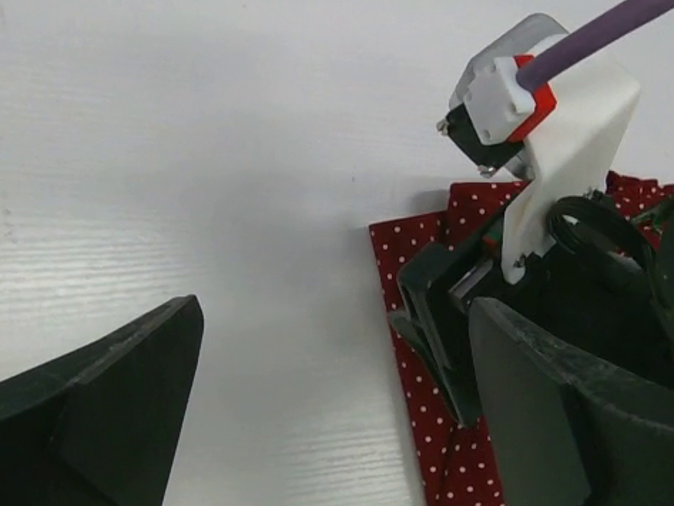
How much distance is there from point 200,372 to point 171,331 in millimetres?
185

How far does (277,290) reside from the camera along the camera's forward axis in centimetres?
32.3

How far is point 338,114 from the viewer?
1.142 feet

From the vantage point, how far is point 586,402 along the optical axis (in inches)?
3.00

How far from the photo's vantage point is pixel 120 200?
301mm

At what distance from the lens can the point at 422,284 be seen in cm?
19.6

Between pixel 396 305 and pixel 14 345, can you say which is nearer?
pixel 14 345

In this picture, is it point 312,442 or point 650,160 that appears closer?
point 312,442

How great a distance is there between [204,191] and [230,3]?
0.117 m

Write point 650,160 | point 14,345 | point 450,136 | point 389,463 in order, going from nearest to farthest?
point 450,136
point 14,345
point 389,463
point 650,160

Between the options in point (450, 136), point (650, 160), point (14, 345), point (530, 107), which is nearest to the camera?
point (530, 107)

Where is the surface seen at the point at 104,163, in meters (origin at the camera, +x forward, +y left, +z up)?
(0.300, 0.124, 0.048)

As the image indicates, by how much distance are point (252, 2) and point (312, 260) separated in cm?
16.1

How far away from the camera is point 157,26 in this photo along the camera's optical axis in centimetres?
31.8

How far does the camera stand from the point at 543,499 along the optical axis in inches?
3.64

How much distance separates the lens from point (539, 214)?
0.184 metres

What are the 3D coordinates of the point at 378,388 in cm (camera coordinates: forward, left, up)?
(33.6, -2.5, -8.2)

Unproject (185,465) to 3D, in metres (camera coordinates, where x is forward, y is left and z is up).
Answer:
(0.296, 0.080, -0.112)

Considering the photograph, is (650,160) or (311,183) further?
(650,160)

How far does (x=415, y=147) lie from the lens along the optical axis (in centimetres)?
36.3

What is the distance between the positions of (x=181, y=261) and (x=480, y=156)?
0.189 metres

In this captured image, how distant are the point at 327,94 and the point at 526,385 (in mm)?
279

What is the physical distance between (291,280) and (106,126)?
0.431 feet
